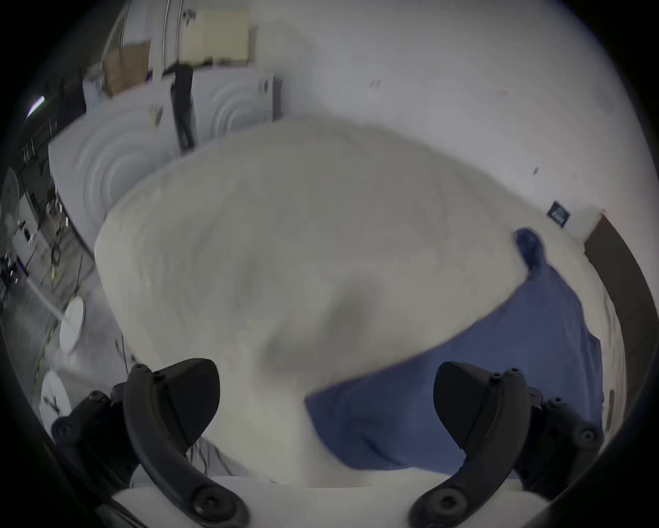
**What's the camera's distance to the spot at x=296, y=382? Tell me briefly.**
I'd estimate 16.2 cm.

**What's the camera's distance to the spot at x=194, y=316? Tell me briefly.**
I'd estimate 18.8 cm.

**What's the camera's distance to the spot at x=416, y=219? Tell me briefly.**
I'd estimate 32.6 cm.

**What's the camera's distance to the spot at x=233, y=402? Tell me briefly.**
I'd estimate 14.1 cm.

**What's the camera's distance to the spot at x=466, y=369? Tell me briefly.**
I'd estimate 6.1 cm.

**What's the camera's distance to the spot at x=422, y=176? Tell me briefly.**
I'd estimate 46.6 cm.

**Can you tell how far the spot at x=203, y=174 is from the camera? Tell me briefly.**
Roughly 38.9 cm.

